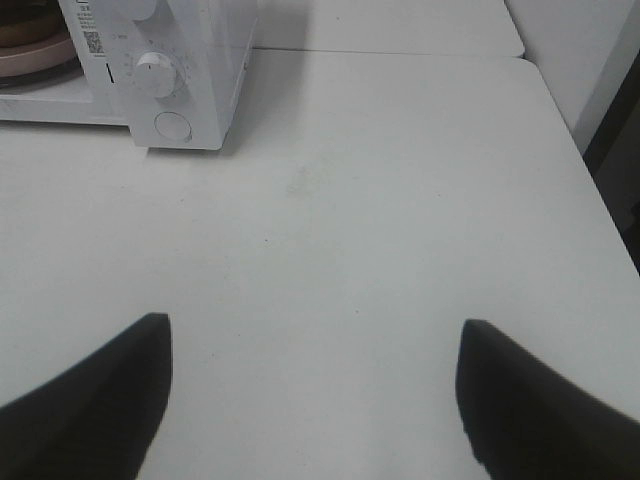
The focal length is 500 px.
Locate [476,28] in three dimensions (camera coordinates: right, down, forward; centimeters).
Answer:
(22.6, -28.0, 72.9)

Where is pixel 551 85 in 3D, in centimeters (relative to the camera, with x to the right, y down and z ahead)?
(28.8, -17.0, 62.8)

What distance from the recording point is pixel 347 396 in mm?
356

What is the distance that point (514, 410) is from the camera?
0.10 metres

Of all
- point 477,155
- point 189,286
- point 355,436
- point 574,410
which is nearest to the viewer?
point 574,410

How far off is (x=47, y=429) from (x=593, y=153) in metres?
0.62

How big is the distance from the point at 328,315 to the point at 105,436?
1.069 ft

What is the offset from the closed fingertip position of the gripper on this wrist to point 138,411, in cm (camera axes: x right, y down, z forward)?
(-3.5, 0.5, -2.4)

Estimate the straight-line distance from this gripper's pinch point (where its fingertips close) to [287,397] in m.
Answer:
0.26

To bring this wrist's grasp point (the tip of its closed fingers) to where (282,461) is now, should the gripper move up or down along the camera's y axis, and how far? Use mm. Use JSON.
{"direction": "down", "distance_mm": 124}

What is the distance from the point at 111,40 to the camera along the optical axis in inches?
17.30

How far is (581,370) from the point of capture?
37.3cm

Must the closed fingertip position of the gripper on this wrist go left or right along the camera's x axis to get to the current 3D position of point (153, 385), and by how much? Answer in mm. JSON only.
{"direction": "left", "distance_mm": 35}

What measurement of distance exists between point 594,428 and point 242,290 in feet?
1.18

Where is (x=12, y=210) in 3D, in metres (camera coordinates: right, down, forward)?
(-0.294, -0.011, 0.483)

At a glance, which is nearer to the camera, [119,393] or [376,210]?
[119,393]

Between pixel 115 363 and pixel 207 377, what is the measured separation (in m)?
0.30

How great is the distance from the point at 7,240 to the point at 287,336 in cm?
27.6

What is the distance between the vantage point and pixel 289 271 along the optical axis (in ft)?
1.42

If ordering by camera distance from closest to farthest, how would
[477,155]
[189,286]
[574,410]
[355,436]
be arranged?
[574,410] < [355,436] < [189,286] < [477,155]

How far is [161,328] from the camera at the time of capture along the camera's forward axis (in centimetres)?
10.8

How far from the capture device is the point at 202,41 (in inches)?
17.20

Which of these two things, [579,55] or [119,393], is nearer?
[119,393]

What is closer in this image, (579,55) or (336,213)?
(336,213)

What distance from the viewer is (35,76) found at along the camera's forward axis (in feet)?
1.80

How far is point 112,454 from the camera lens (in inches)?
3.34

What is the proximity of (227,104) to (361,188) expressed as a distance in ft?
0.56
